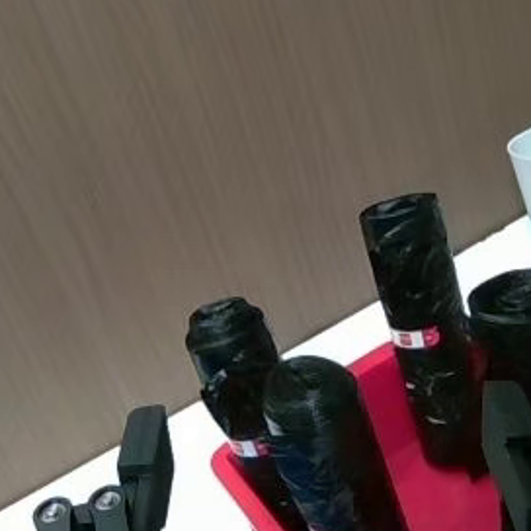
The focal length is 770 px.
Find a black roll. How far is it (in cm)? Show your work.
Location: (326, 451)
Edge pixels: (289, 489), (381, 457)
Span in the image = √((381 - 289)² + (489 - 457)²) = 97 px
Actual span ≈ 4.1 cm
Distance = focal length · actual span / span in the image = 770 · 4.1 / 97 = 32.5 cm
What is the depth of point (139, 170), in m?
0.56
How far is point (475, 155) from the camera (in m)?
0.70
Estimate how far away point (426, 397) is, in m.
0.44
